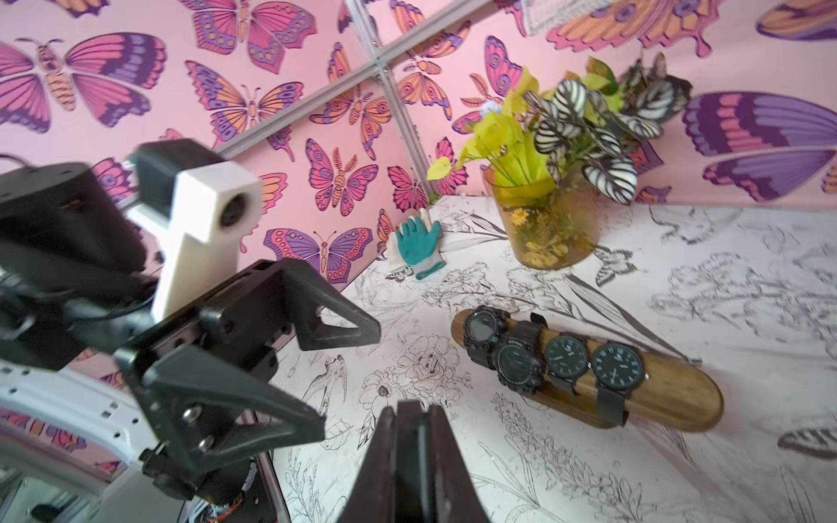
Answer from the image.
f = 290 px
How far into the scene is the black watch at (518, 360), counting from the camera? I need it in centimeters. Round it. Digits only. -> 31
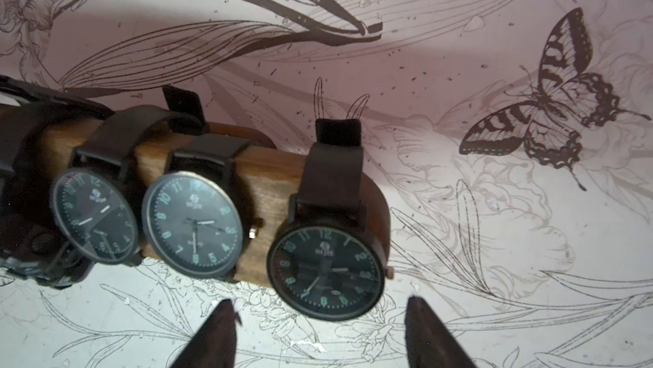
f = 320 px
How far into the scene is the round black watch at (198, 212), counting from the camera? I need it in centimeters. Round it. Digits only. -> 11
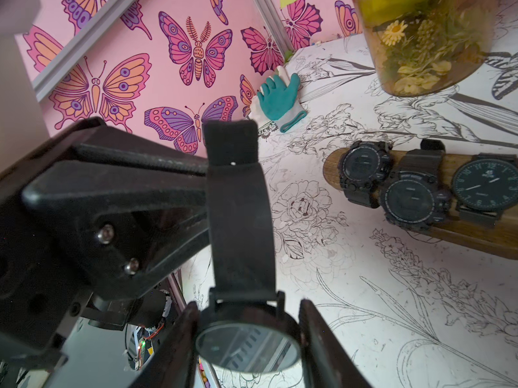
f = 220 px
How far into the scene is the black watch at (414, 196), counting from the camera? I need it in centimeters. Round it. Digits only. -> 19
